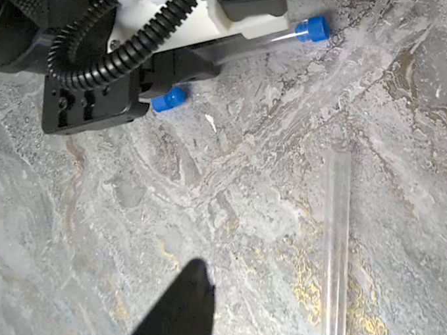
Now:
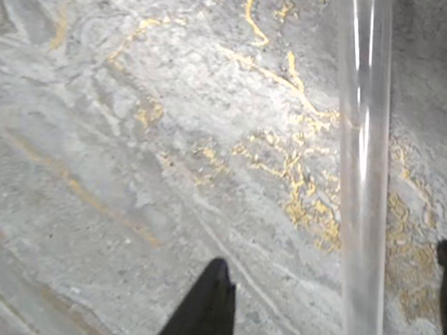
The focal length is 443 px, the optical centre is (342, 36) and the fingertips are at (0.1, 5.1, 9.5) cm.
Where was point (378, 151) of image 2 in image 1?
[345, 247]
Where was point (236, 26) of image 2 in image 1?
[282, 175]
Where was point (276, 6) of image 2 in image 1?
[301, 165]
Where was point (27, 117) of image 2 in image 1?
[169, 228]
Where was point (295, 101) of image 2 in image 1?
[305, 217]
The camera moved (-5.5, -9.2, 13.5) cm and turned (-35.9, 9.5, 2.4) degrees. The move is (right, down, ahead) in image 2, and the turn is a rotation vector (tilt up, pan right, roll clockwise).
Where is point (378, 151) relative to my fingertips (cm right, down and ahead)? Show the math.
Same point in image 1: (345, 247)
Lens distortion: small, but non-square pixels can throw off triangulation
Depth by eye: about 14.1 cm
Right of the camera: about 1.1 cm
Down from the camera: about 3.4 cm
From the fingertips = (right, down, depth) - fingertips = (1.1, 3.4, 14.1) - (0.1, 5.1, 9.5) = (1.0, -1.7, 4.6) cm
Between the fingers? no
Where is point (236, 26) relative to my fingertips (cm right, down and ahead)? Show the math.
Same point in image 1: (282, 175)
Lens distortion: small, but non-square pixels can throw off triangulation
Depth by eye: about 13.6 cm
Right of the camera = (x - centre x) * depth / focal length = (236 - 342) * 13.6 / 443 = -3.3 cm
Down from the camera = (y - centre y) * depth / focal length = (26 - 36) * 13.6 / 443 = -0.3 cm
From the fingertips = (right, down, depth) - fingertips = (-3.3, -0.3, 13.6) - (0.1, 5.1, 9.5) = (-3.4, -5.4, 4.1) cm
Between the fingers? no
